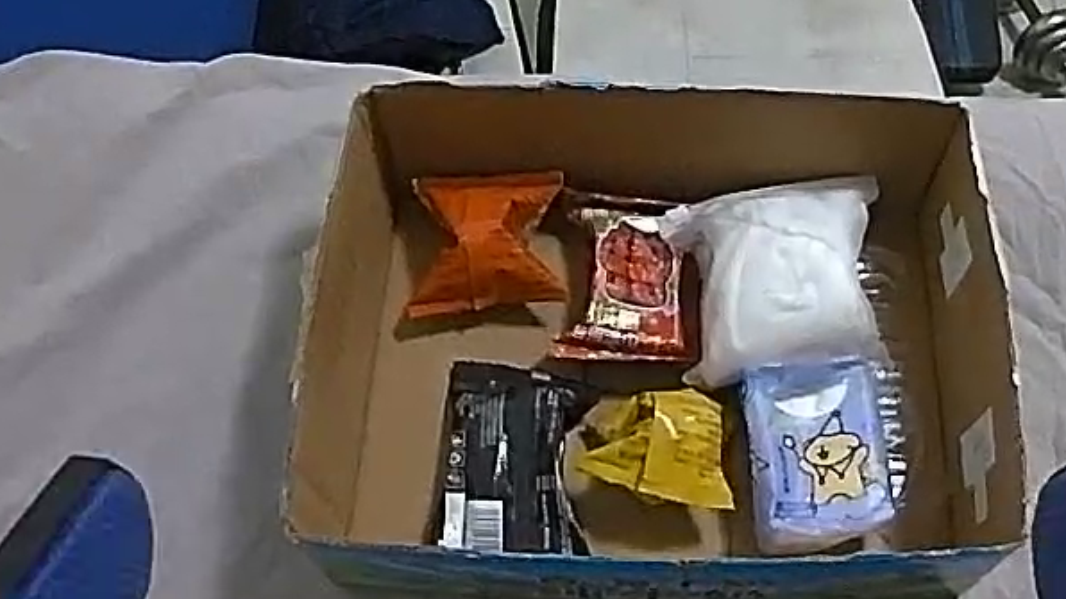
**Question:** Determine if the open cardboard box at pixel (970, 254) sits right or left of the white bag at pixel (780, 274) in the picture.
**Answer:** right

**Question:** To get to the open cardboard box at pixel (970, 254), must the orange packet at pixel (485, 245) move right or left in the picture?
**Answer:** right

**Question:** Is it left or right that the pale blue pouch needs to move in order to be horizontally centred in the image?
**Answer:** left

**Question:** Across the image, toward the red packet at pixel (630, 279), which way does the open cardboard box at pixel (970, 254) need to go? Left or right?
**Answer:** left

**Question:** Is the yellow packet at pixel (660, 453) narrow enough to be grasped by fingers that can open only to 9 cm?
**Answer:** Yes

